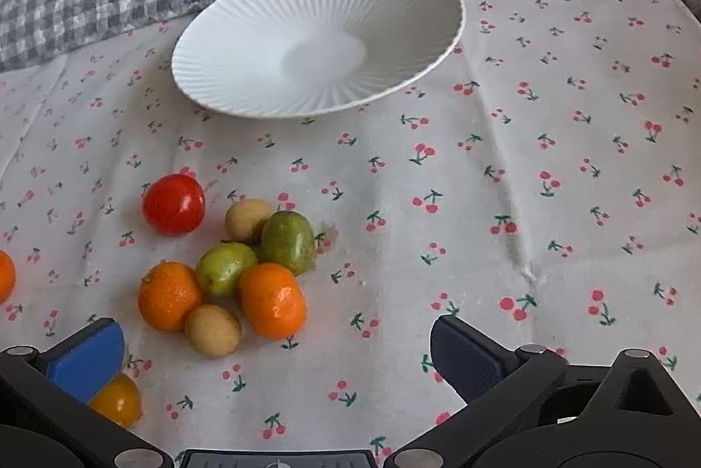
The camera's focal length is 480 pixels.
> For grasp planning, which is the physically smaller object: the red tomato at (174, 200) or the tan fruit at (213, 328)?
The tan fruit
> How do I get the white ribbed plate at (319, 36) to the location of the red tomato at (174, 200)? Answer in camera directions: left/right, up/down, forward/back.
Left by 9.5 centimeters, then down by 13.7 centimeters, then back by 10.1 centimeters
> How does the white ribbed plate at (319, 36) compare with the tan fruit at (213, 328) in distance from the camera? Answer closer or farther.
Farther
